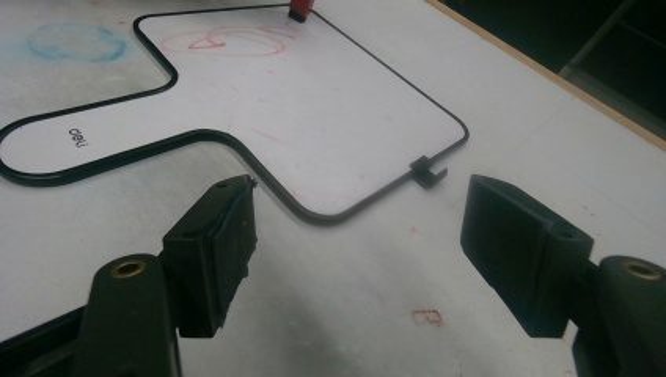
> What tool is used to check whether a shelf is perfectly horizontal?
A spirit level
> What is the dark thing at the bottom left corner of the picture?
A gripper finger
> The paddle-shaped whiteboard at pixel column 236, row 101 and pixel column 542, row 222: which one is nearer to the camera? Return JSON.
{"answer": "pixel column 542, row 222"}
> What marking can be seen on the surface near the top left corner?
There is a smudgy blue ring drawn on it.
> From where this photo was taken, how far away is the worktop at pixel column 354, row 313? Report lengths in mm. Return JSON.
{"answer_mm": 141}
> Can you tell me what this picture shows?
Two dark gripper fingers reach over a marked white surface where a white, paddle-shaped board with a black rim is lying.
